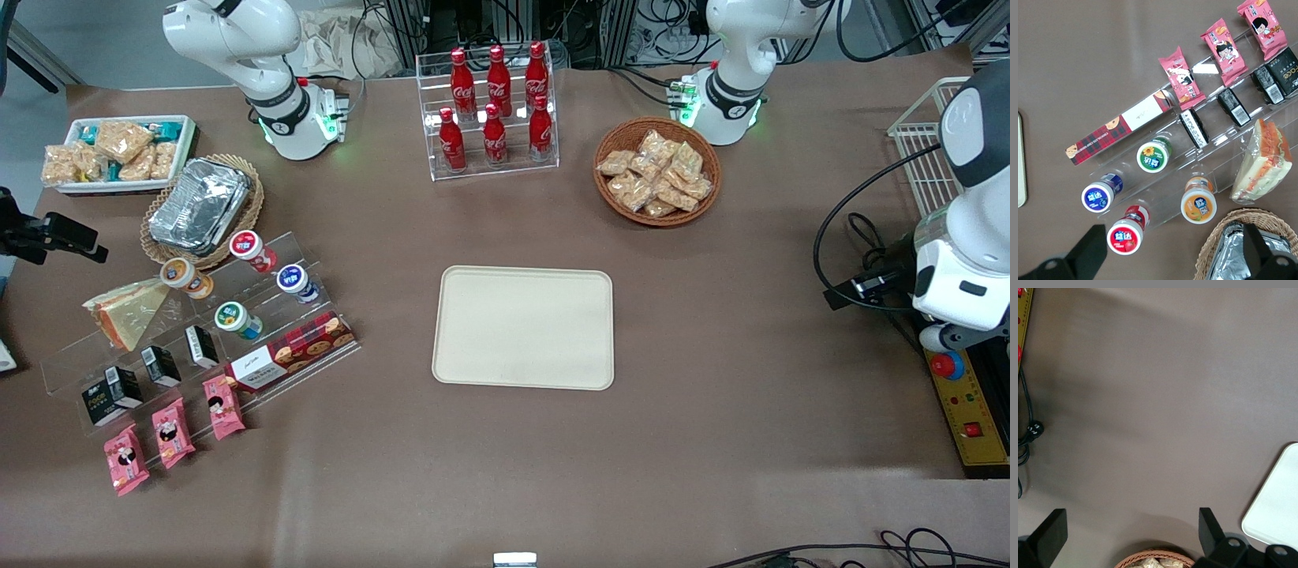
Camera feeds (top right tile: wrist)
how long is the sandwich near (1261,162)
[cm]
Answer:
about 13.4 cm
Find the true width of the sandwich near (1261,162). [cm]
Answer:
about 6.8 cm
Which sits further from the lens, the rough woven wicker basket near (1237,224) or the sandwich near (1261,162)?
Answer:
the rough woven wicker basket
